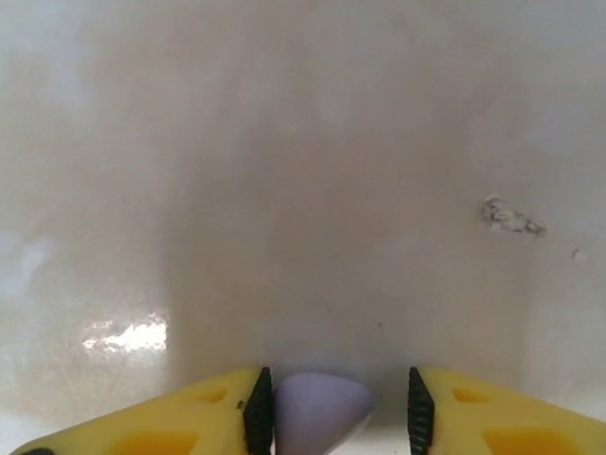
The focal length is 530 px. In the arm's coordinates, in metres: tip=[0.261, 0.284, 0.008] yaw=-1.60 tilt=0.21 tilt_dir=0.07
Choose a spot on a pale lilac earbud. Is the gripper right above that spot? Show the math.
Pale lilac earbud: pixel (319, 404)
Where the gripper would land: (342, 393)
Error right in the picture ≈ -0.004 m
Error up in the picture ≈ 0.001 m
Picture right, in the arm's axes = (cos(yaw), sin(yaw)) = (cos(-1.60), sin(-1.60)) = (-0.029, -1.000)
Picture up, in the arm's axes = (-sin(yaw), cos(yaw)) = (1.000, -0.029)
Move = error right * picture right + error up * picture up = -0.004 * (-0.029, -1.000) + 0.001 * (1.000, -0.029) = (0.001, 0.004) m
Goal = tip + move = (0.261, 0.284) + (0.001, 0.004) = (0.262, 0.288) m
Length of the move = sqrt(0.001^2 + 0.004^2) = 0.004 m
Lined up (within 0.02 m)? 0.004 < 0.02, so yes
